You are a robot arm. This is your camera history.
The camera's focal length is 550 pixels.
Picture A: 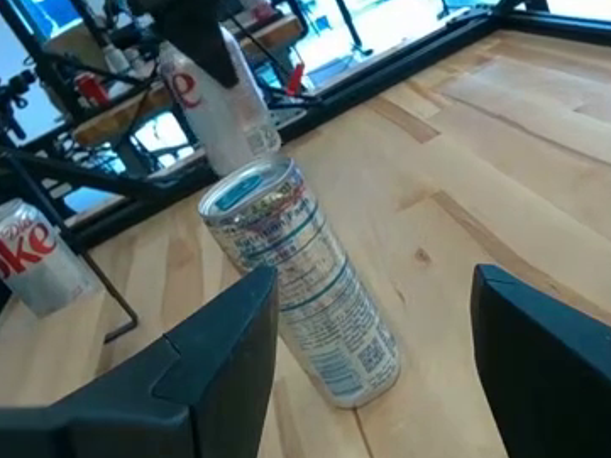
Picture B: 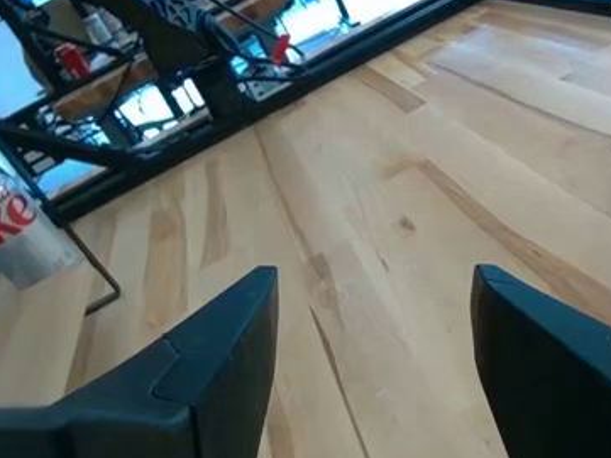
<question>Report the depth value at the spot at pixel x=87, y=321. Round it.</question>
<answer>Looks like 49 centimetres.</answer>
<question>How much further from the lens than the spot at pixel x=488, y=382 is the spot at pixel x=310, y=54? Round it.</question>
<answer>Depth difference is 65 centimetres.</answer>
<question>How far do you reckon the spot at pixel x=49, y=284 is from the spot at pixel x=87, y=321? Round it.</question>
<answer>About 5 centimetres.</answer>
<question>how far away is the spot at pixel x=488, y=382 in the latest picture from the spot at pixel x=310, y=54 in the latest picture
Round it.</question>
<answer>Looks like 70 centimetres.</answer>
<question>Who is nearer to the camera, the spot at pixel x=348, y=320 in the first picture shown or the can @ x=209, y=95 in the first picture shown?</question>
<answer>That would be the spot at pixel x=348, y=320 in the first picture shown.</answer>
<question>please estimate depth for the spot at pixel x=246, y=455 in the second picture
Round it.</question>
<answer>Looks like 8 centimetres.</answer>
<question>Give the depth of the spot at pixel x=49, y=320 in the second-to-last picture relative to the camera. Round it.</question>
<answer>The depth is 48 centimetres.</answer>
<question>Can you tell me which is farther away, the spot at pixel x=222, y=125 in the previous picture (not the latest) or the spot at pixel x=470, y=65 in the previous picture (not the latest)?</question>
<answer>The spot at pixel x=470, y=65 in the previous picture (not the latest) is further.</answer>
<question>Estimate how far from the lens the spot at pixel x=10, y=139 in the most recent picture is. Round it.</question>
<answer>I'd say 68 centimetres.</answer>
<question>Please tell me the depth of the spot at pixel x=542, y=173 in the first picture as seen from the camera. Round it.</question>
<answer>It's roughly 40 centimetres from the lens.</answer>
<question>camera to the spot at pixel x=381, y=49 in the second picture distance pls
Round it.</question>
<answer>I'd say 71 centimetres.</answer>
